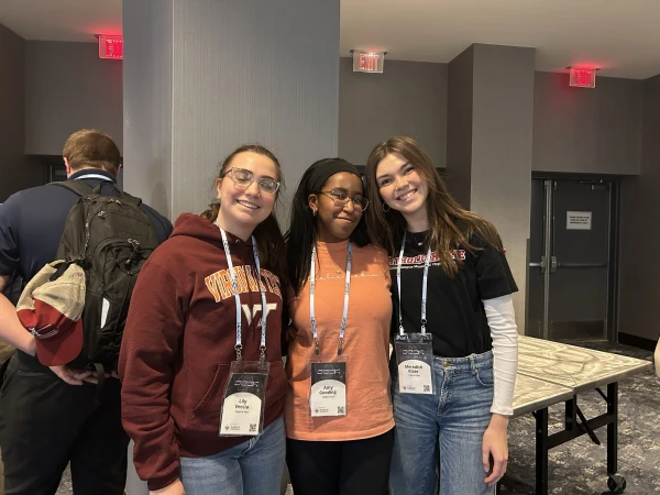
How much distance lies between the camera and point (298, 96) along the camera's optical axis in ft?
6.01

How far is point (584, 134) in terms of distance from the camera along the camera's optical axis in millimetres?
5383

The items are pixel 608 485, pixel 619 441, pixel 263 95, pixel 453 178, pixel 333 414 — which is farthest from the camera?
pixel 453 178

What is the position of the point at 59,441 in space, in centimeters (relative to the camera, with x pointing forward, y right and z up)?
(138, -76, -55)

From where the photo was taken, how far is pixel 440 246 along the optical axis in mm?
1326

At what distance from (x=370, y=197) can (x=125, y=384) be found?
792 millimetres

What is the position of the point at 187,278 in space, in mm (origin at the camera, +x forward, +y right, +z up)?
(1104, -322, -71)

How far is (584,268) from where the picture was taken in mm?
5723

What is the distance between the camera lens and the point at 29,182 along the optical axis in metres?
4.49

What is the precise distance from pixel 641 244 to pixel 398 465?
211 inches

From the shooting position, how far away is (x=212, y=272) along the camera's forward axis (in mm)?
1143

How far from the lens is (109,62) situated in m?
4.44

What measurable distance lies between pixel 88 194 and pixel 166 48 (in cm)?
61

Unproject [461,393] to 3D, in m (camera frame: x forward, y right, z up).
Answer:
(1.30, 0.35, -0.39)

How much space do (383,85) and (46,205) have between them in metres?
4.05

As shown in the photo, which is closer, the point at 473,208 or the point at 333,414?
the point at 333,414

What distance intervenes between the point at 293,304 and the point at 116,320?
0.45 m

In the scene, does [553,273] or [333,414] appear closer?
[333,414]

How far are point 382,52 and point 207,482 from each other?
4.38 meters

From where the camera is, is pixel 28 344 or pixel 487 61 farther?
pixel 487 61

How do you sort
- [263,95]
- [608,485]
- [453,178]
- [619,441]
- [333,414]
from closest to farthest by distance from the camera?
[333,414], [263,95], [608,485], [619,441], [453,178]

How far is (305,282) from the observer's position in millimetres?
1331

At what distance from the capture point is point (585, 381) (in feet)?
7.22
